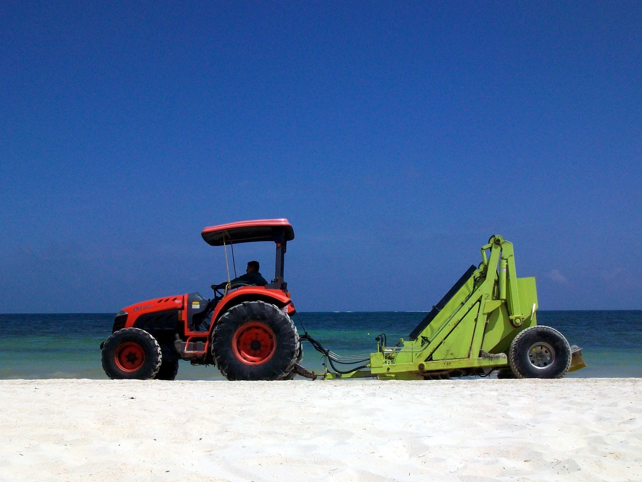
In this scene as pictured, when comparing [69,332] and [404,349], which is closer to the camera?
[404,349]

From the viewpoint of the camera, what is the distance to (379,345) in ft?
24.6

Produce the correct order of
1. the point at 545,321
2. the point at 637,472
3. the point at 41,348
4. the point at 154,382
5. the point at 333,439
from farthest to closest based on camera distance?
the point at 545,321 → the point at 41,348 → the point at 154,382 → the point at 333,439 → the point at 637,472

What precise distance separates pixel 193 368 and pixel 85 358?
4.57m

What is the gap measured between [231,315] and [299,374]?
1400mm

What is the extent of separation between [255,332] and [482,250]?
10.8 ft

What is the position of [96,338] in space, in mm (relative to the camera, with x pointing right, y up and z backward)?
(-9546, -4171, -22942)

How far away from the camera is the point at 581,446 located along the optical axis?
10.7 ft

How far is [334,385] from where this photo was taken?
6.45 meters

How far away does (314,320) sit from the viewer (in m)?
58.2

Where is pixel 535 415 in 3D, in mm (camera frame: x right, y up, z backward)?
(1666, -1362, -4248)

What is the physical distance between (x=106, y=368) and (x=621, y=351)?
566 inches

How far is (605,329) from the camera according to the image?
27.3m

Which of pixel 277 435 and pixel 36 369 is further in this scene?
pixel 36 369

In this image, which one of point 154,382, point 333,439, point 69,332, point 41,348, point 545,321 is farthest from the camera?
point 545,321

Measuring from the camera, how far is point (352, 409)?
179 inches

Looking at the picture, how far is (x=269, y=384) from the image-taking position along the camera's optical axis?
21.2 ft

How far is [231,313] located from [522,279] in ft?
12.8

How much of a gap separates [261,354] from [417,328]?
7.29 feet

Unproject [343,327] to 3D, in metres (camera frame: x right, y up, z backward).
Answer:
(1.55, -6.06, -38.03)

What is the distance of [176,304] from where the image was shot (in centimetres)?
789

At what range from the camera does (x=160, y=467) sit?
9.26ft
